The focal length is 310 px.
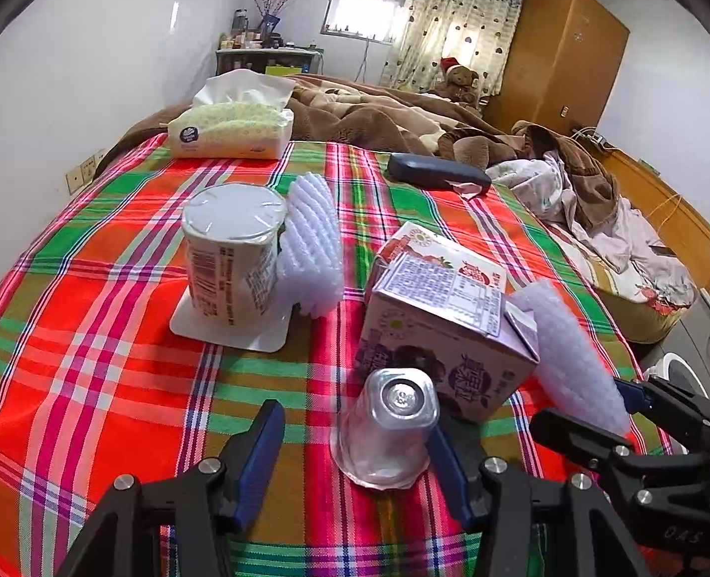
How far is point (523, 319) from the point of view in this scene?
112 mm

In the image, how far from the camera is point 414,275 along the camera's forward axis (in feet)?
0.398

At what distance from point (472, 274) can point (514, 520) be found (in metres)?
0.130

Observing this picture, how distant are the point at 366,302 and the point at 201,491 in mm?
130

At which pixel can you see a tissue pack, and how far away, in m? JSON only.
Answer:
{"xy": [231, 132], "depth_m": 0.280}

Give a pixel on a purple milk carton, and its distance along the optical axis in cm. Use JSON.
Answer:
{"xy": [447, 336], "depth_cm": 10.8}

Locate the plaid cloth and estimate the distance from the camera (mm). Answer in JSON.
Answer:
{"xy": [108, 365], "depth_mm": 109}

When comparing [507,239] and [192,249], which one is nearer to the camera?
[192,249]

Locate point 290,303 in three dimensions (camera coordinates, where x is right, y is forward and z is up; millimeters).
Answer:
(-31, 144, -7)

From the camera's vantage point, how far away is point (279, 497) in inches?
3.60

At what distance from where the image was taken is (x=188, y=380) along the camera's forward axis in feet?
0.386

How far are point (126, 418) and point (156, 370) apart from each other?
1.09 inches

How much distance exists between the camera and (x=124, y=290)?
0.470 feet

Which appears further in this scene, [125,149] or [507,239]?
[125,149]

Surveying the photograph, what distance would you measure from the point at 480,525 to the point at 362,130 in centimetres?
56.2

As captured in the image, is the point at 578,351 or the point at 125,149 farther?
the point at 125,149

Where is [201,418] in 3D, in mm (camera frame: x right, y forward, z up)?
(-64, 107, -52)

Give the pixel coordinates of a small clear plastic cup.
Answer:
(388, 426)

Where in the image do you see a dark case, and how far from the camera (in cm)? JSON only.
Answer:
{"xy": [437, 171], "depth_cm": 33.3}

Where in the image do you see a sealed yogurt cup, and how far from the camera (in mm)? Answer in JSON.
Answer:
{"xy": [231, 256], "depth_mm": 106}

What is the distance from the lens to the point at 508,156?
0.633 metres

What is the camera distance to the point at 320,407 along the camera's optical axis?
124 millimetres

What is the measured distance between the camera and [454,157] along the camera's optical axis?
0.550 m
